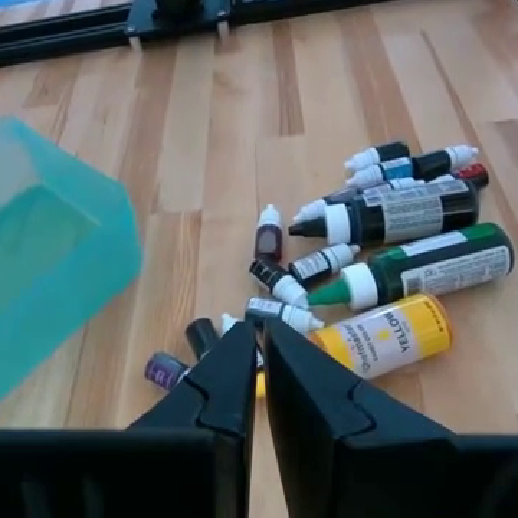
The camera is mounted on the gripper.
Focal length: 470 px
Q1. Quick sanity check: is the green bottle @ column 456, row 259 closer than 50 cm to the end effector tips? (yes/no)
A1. Yes.

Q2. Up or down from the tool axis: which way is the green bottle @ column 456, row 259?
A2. Down.

